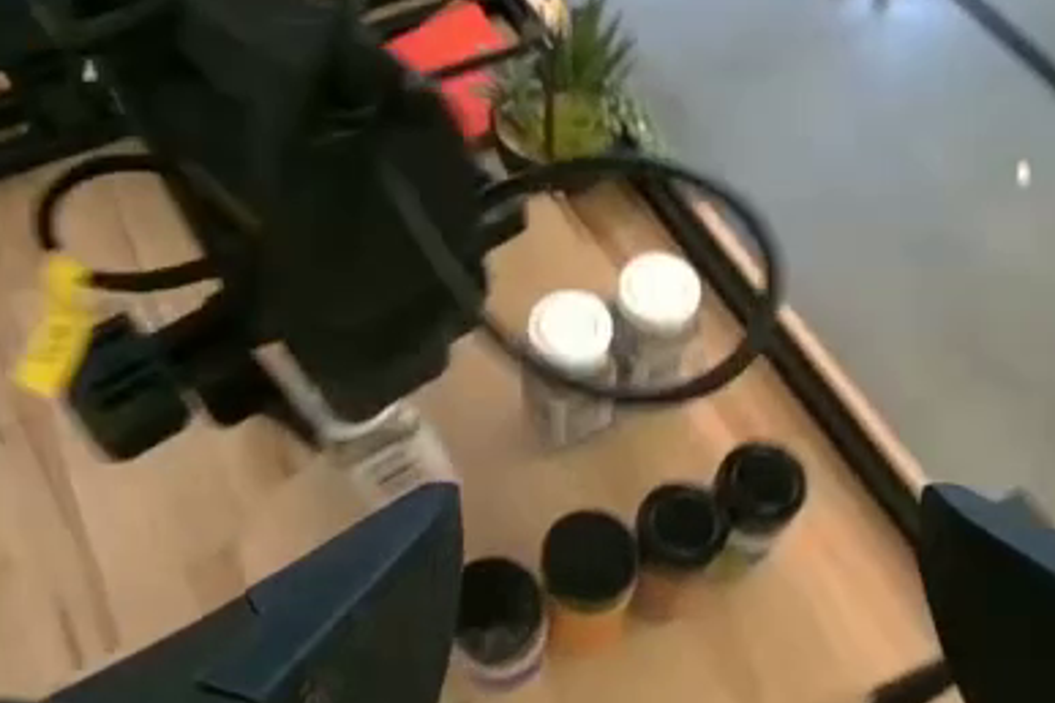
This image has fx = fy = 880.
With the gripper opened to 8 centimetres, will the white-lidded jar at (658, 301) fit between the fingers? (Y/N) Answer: Y.
